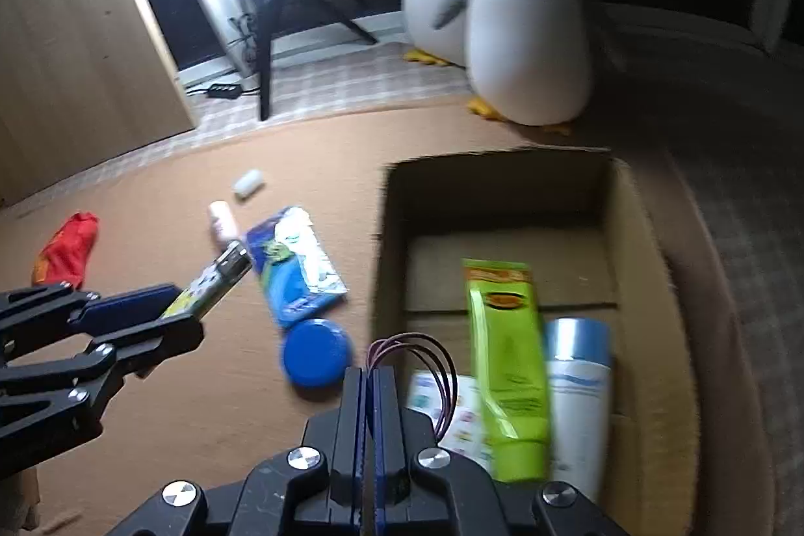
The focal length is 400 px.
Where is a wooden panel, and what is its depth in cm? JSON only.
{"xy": [62, 51], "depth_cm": 37.6}
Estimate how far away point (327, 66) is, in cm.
49.0
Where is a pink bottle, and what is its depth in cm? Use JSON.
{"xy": [222, 220], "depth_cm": 35.4}
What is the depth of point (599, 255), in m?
0.26
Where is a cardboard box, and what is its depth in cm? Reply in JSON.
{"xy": [646, 279], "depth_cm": 20.8}
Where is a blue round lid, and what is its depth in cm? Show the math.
Position in the image: (315, 360)
Edges: (314, 320), (318, 392)
Size in the image = sqrt((318 - 314)^2 + (392 - 320)^2) = 72 px
Physical size: about 5.2 cm
Distance from the camera = focal length * physical size / size in the image = 400 * 5.2 / 72 = 28.9 cm
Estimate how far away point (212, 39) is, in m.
0.52
